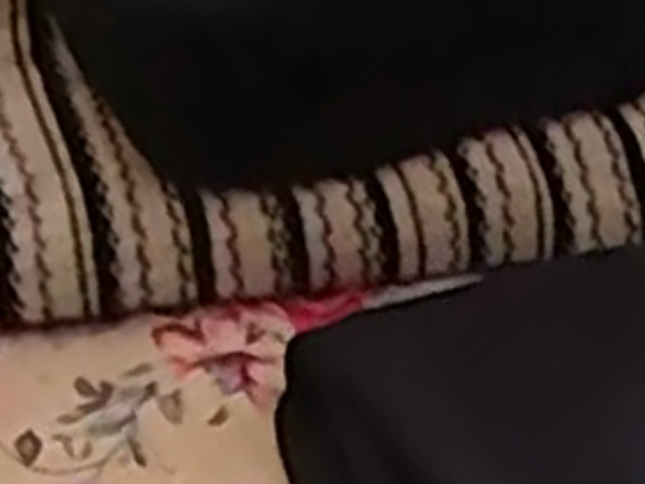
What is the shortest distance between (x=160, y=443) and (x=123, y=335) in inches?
2.16

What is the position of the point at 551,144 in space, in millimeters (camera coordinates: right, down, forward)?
(88, -38, 620)

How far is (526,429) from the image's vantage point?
51.2 centimetres

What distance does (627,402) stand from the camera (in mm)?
515

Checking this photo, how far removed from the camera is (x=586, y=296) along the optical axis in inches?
22.00

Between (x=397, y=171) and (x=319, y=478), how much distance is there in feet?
0.468

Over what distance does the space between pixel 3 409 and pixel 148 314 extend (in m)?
0.062

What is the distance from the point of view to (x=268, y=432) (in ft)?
1.815

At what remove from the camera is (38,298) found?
58.1 centimetres

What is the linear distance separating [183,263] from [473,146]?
0.381 feet

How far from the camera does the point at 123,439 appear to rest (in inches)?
21.58

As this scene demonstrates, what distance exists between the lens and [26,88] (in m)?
0.642

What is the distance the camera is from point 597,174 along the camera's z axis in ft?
2.034

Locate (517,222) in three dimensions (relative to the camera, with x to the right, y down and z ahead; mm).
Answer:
(74, -7, 611)

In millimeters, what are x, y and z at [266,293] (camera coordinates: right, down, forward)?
(-20, 19, 598)

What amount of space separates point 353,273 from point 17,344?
0.122 m

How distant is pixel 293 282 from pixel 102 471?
10.3 centimetres

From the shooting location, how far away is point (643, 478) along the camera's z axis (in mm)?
491
